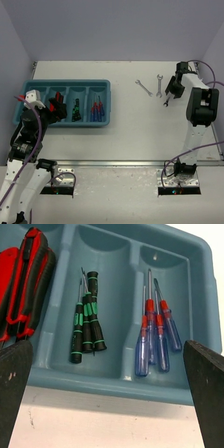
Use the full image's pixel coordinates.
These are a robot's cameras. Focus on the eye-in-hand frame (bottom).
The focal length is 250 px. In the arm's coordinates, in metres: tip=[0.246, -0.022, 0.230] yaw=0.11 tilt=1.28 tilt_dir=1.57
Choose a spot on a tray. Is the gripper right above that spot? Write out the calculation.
Tray: pixel (122, 386)
Going straight down, the gripper lands at: (64, 380)
Gap right in the image ~ 0.071 m
Gap up in the image ~ -0.005 m
Image right, in the arm's axes = (cos(yaw), sin(yaw)) = (cos(0.11), sin(0.11)) = (0.994, 0.110)
Image up, in the arm's axes = (-sin(yaw), cos(yaw)) = (-0.110, 0.994)
Move = gap right * image right + gap up * image up = 0.071 * (0.994, 0.110) + (-0.005) * (-0.110, 0.994) = (0.071, 0.003) m
Goal = tip + move = (0.246, -0.022) + (0.071, 0.003) = (0.317, -0.019) m
Distance to move = sqrt(0.071**2 + 0.003**2) = 0.071 m
Lined up (within 0.02 m)? 0.071 >= 0.02, so no
